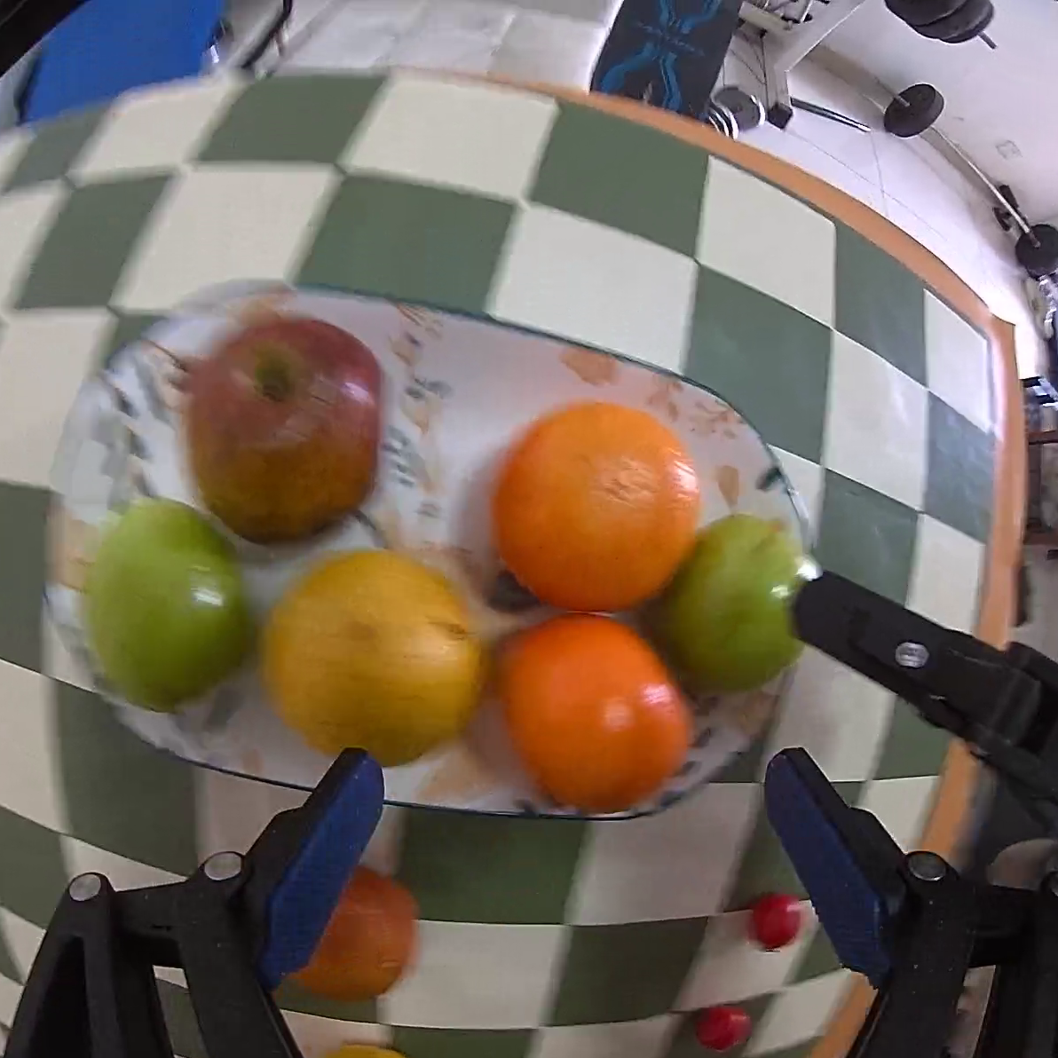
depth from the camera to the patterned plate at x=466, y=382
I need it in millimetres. 173 mm
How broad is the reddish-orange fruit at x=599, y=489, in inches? 2.3 in
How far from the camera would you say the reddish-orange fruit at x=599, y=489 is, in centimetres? 14.5 cm
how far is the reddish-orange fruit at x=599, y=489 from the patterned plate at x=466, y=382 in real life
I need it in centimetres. 6.8 cm
